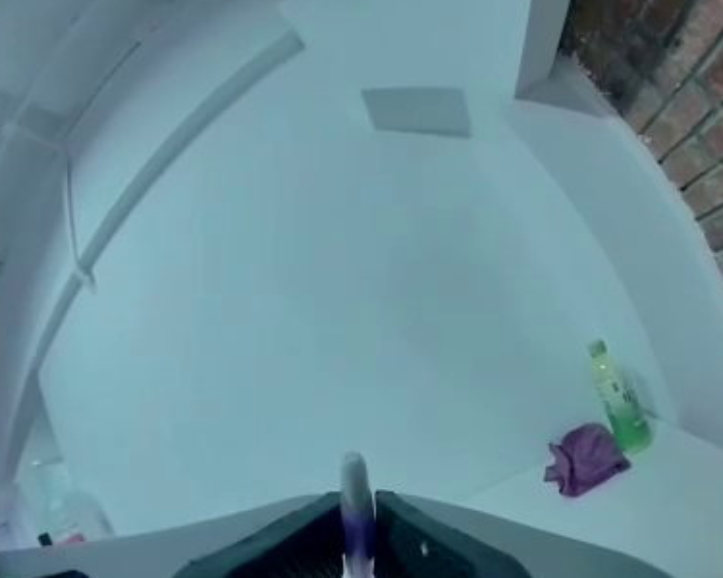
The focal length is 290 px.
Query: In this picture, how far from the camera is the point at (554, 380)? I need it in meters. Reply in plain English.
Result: Looks like 0.488 m.
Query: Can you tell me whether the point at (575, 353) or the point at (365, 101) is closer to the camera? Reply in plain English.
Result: Pretty sure it's the point at (575, 353).
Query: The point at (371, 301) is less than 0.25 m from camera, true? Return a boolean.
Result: False
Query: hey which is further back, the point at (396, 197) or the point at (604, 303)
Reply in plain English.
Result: The farther one is the point at (396, 197).
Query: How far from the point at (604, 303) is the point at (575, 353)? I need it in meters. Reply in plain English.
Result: That's roughly 0.121 m.
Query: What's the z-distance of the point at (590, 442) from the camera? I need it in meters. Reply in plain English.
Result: Estimated at 0.392 m.
